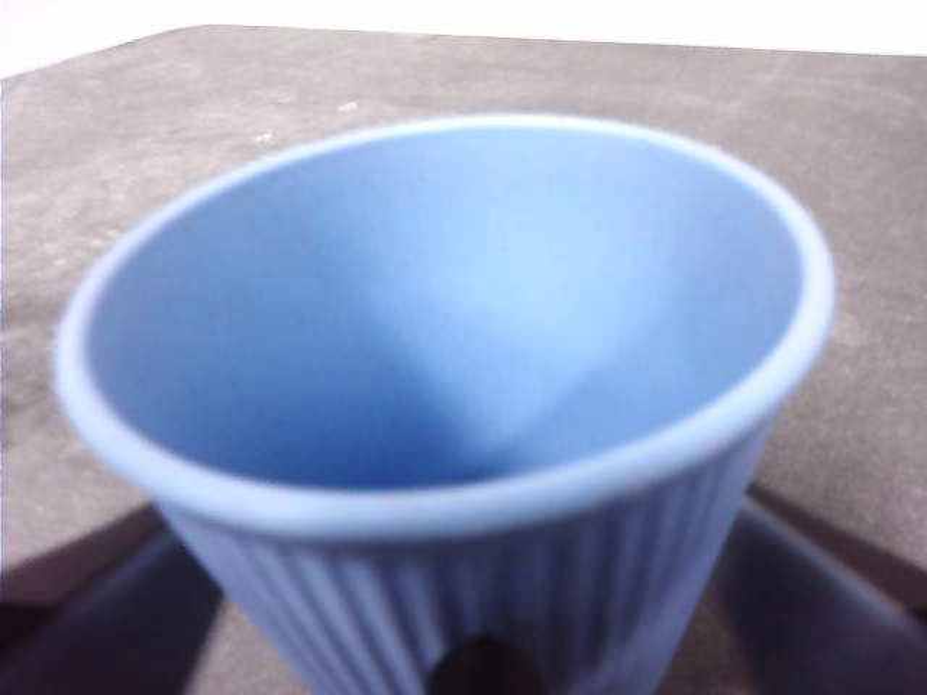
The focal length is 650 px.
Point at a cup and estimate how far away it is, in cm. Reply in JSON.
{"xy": [451, 420], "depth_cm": 13.0}
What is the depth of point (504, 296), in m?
0.118
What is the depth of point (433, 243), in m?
0.115
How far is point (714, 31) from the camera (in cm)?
49.3
